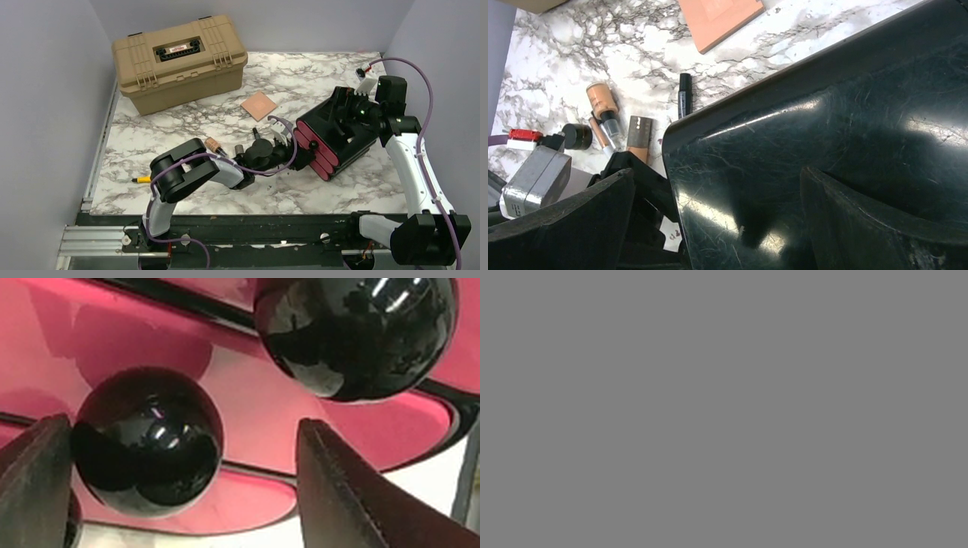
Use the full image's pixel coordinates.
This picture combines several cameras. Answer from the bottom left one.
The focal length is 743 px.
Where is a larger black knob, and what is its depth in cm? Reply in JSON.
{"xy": [354, 299], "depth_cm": 10.3}
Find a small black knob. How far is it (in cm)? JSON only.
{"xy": [148, 439], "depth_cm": 14.1}
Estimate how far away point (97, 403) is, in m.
0.146
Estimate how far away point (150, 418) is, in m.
0.141
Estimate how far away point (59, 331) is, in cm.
13.5
